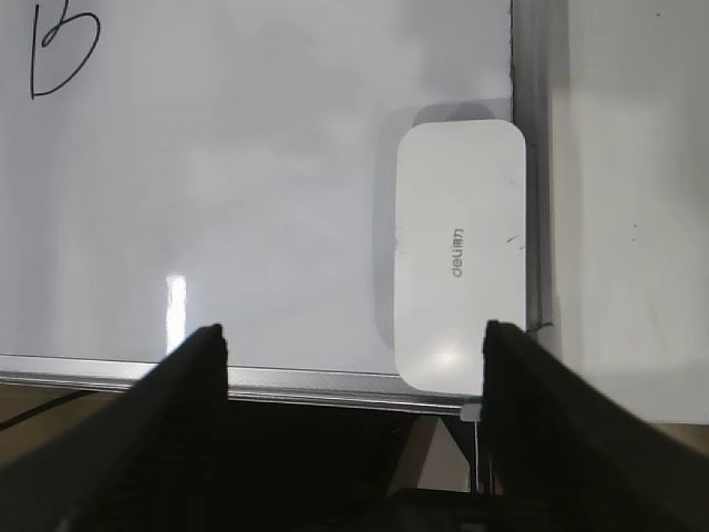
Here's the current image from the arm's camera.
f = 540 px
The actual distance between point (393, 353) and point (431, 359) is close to 4 cm.
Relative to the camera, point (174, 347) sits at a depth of 33 cm.
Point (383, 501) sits 31 cm from the camera.
